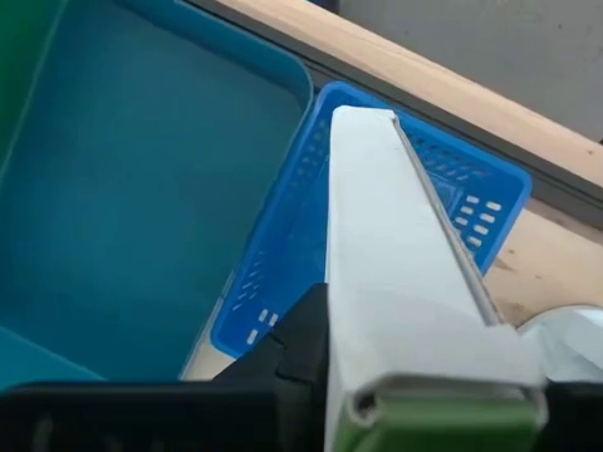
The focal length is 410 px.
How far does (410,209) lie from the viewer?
2.98 inches

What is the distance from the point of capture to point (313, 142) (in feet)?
0.693

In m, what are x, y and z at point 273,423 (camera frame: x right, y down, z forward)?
(-0.002, 0.018, 0.036)

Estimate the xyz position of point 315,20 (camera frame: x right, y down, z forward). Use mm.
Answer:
(9, -122, 244)

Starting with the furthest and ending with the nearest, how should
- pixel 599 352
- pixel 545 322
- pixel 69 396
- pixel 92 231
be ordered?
pixel 92 231
pixel 545 322
pixel 599 352
pixel 69 396

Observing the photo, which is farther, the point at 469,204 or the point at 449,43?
the point at 449,43

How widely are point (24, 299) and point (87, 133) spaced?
0.125m

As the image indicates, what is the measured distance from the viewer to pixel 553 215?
250 mm

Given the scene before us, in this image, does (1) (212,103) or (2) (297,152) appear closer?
(2) (297,152)

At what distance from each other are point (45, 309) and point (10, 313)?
0.085 feet

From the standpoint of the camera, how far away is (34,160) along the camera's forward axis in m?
0.275

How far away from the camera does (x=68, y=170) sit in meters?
0.275

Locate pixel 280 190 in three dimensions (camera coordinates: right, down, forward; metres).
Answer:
(-0.010, -0.018, 0.204)

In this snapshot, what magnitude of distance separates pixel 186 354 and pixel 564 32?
1126 millimetres

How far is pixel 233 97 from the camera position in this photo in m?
0.258

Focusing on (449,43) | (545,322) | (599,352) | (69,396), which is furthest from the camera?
(449,43)

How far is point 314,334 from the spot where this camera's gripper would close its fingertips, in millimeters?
36

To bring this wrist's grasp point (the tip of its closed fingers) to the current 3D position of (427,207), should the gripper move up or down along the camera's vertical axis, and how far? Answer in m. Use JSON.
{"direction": "up", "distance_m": 0.023}

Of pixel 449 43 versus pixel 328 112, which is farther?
pixel 449 43

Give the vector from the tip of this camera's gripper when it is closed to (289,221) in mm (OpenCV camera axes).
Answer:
(-22, -22, 145)

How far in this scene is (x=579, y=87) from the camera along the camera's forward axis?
3.179 feet

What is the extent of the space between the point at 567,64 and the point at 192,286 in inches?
42.70

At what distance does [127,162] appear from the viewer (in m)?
0.271

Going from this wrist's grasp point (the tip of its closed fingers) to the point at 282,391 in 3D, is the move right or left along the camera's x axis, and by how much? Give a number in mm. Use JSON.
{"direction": "left", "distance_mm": 16}

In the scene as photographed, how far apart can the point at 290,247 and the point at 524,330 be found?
0.159 metres

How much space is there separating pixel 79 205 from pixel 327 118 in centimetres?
18.0

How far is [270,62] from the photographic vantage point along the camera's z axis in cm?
22.4
